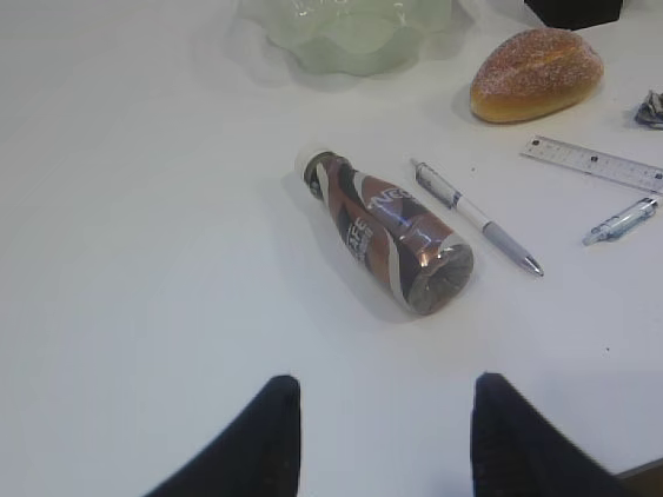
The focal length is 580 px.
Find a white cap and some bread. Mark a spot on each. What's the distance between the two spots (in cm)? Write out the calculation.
White cap: pixel (310, 150), depth ≈ 45.2 cm
Bread: pixel (543, 71), depth ≈ 46.5 cm
Offset in the image plane ≈ 19.6 cm
Depth offset = 46.5 − 45.2 = 1.3 cm
Total distance = √(offset in the image plane² + depth offset²) = √(19.6² + 1.3²) = 19.6 cm
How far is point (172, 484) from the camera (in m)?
0.079
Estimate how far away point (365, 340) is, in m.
0.384
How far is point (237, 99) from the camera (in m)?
0.557
